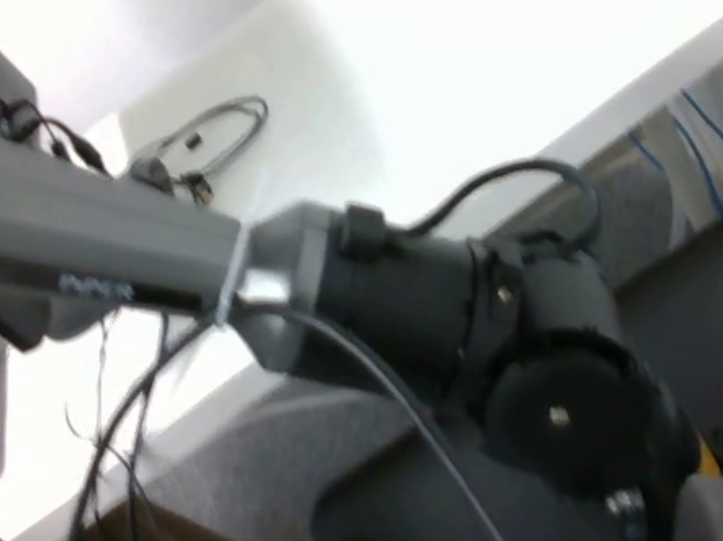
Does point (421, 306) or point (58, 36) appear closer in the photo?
point (421, 306)

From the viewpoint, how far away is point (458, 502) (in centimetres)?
69.8

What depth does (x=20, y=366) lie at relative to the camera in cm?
93.6

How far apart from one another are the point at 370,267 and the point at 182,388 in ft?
1.367

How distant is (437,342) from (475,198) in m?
0.365

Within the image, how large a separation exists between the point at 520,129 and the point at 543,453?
1.385 feet

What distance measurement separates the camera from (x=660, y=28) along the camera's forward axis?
0.775 meters

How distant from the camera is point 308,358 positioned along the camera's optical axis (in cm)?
41.1

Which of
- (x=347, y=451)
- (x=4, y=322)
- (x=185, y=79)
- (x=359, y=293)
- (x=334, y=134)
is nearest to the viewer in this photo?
(x=359, y=293)

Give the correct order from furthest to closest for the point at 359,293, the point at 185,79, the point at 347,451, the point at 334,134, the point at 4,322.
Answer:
the point at 347,451, the point at 185,79, the point at 334,134, the point at 4,322, the point at 359,293

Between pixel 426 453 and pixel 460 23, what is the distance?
42.5 centimetres

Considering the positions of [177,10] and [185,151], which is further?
[177,10]

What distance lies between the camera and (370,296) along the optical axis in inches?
15.87

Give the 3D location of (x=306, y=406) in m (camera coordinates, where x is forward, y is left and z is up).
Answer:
(1.759, 0.098, -0.243)

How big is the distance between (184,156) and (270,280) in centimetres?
70.0

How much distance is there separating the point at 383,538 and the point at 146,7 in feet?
2.978

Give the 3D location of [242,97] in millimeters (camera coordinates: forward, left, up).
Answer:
(1099, 132, 193)

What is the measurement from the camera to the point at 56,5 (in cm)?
133.5

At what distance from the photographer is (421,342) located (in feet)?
1.337

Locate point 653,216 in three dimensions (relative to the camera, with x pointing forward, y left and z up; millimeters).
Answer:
(1685, -496, 92)

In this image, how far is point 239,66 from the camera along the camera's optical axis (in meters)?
1.155

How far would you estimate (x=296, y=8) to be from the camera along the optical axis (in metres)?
1.171

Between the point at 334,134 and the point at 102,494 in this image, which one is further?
the point at 334,134
